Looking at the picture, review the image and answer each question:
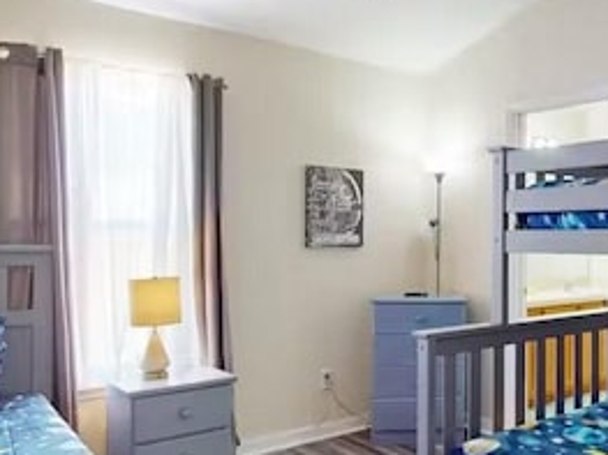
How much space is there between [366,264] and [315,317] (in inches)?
19.8

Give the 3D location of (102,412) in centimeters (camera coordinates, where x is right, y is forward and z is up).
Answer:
(-97, 385, -95)

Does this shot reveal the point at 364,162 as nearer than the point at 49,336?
No

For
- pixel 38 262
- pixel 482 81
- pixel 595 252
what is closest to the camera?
pixel 595 252

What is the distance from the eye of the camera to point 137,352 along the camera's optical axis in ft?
12.9

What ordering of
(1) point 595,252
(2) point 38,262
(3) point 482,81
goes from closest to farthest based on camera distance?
(1) point 595,252, (2) point 38,262, (3) point 482,81

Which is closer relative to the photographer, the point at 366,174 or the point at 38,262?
the point at 38,262

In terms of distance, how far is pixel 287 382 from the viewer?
435 centimetres

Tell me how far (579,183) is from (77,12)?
105 inches

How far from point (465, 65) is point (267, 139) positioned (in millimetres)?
1386

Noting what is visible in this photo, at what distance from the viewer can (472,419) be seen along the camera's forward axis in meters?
2.71

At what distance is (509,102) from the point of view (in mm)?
4084

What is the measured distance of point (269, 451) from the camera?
4.21m

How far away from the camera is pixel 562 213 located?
2549mm

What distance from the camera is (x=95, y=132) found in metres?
3.84

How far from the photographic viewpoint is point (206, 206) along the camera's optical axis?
4011 millimetres

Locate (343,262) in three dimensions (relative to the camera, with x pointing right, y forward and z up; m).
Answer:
(0.28, 4.55, -0.23)

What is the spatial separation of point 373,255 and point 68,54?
209 centimetres

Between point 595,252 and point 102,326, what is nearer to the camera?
point 595,252

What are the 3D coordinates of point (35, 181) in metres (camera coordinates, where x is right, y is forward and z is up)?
(-1.21, 3.66, 0.22)

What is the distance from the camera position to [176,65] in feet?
13.3

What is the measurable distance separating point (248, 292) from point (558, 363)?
195 cm

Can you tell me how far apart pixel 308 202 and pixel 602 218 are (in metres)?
2.28
